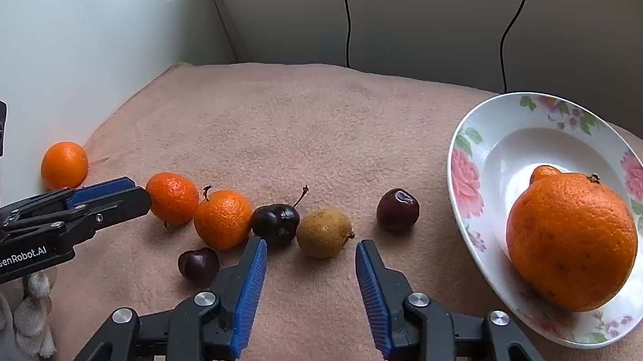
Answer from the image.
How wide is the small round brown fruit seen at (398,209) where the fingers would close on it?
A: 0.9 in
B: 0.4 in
A

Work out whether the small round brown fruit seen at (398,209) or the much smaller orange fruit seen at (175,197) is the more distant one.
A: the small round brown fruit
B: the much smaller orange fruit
B

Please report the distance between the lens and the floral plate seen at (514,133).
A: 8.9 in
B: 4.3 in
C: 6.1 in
C

